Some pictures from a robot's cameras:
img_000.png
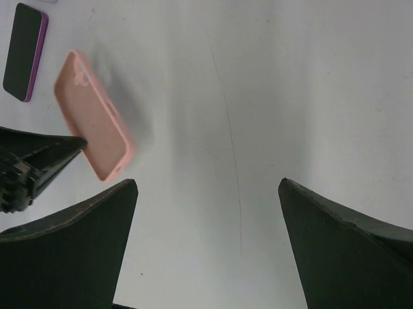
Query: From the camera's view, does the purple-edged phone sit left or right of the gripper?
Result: left
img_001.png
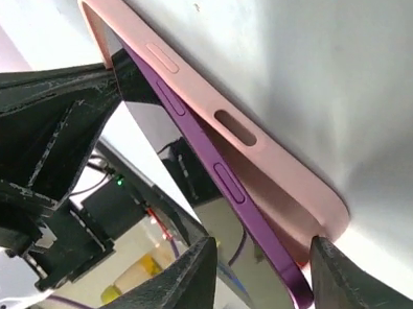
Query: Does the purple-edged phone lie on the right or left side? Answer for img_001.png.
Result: right
